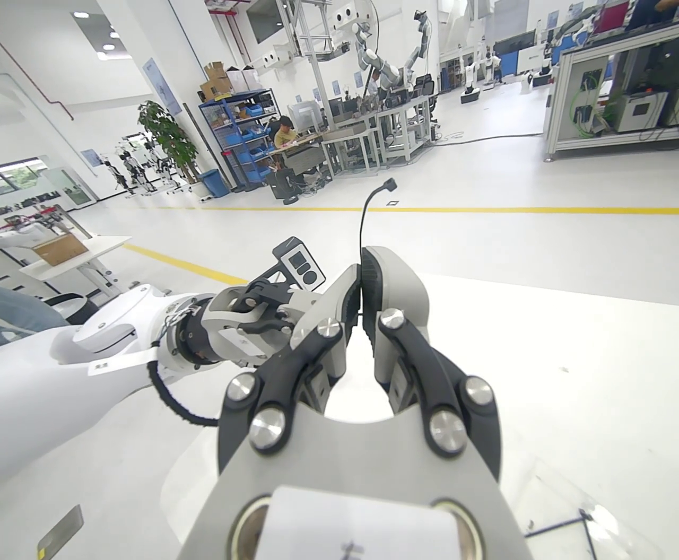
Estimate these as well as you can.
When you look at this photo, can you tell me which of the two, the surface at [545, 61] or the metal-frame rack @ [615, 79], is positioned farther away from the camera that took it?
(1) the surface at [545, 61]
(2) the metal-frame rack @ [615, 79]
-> 1
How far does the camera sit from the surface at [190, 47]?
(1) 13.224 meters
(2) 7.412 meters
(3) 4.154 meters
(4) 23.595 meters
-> 3
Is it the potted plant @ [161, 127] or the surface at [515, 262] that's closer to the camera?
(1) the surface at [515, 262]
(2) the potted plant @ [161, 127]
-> 1
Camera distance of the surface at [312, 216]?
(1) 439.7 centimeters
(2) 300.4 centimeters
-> 2
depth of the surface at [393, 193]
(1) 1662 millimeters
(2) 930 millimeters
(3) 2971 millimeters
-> 3
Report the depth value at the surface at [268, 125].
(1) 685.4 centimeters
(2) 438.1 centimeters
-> 2
